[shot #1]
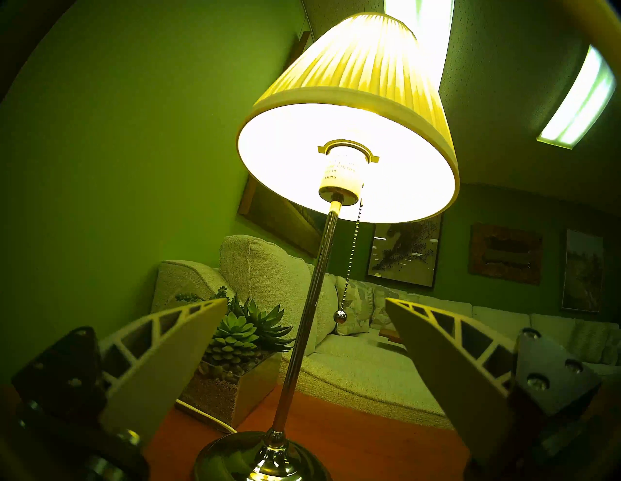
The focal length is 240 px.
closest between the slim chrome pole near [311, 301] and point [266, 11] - The slim chrome pole near [311, 301].
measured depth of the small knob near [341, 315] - 23.1 centimetres.
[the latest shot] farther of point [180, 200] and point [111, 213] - Point [180, 200].
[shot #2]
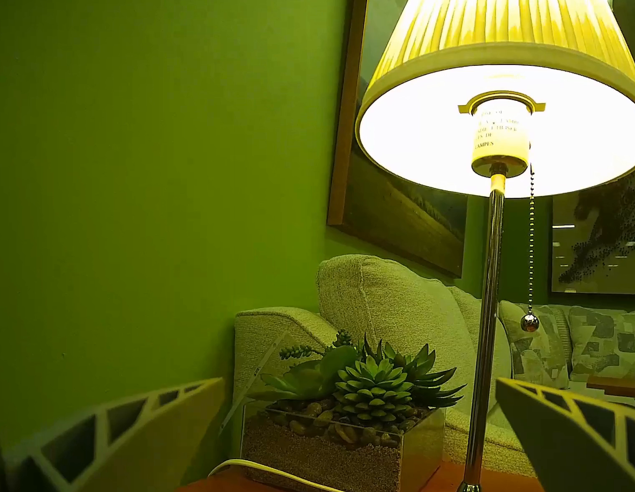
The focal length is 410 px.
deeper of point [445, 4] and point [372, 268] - Point [372, 268].
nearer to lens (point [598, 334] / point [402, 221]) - Point [402, 221].
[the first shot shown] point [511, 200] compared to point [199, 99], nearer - Point [199, 99].
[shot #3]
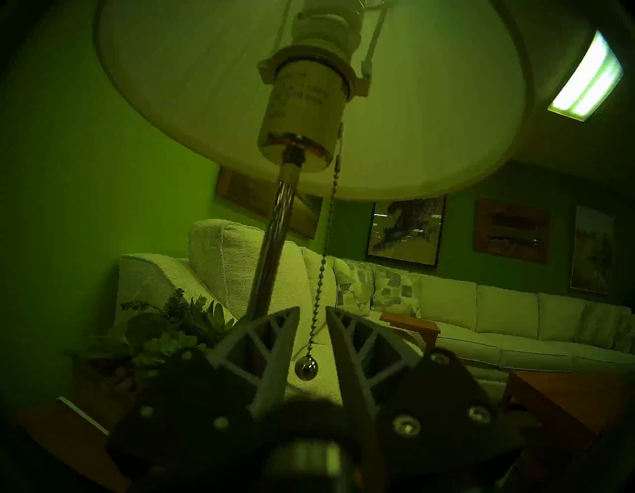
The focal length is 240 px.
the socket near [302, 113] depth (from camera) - 12.2 centimetres.
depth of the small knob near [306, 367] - 13.4 centimetres.
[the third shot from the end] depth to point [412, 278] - 266.8 centimetres.
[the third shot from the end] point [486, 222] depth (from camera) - 257.3 centimetres.
